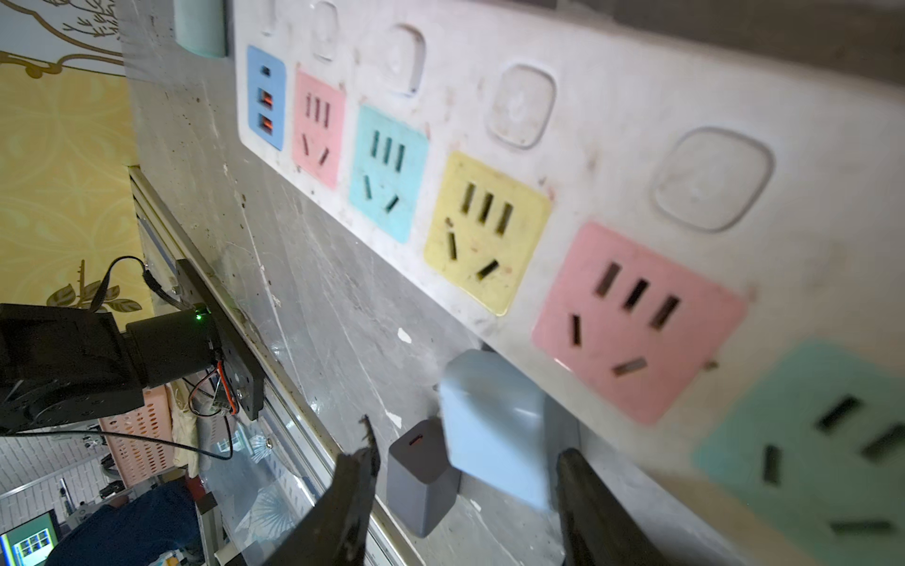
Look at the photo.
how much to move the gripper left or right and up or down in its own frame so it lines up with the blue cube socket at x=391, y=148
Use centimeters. Left by 2.3 cm and up by 7.9 cm.
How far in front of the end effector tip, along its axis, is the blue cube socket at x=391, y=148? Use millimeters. 47 mm.
